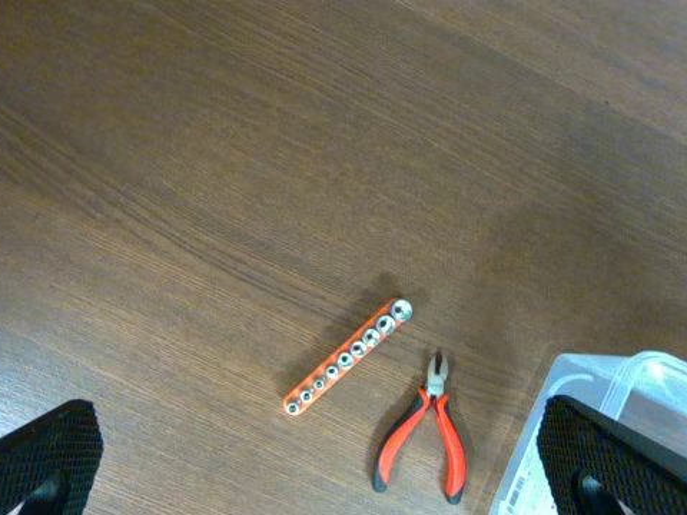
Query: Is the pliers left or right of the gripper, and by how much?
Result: Something like 8.3 centimetres right.
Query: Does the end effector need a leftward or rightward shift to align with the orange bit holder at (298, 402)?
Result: Going by the photo, left.
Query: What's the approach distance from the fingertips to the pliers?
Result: Close to 20.2 centimetres.
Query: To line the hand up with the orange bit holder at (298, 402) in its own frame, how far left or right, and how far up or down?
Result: The gripper should go 1.9 centimetres left and 18.0 centimetres down.
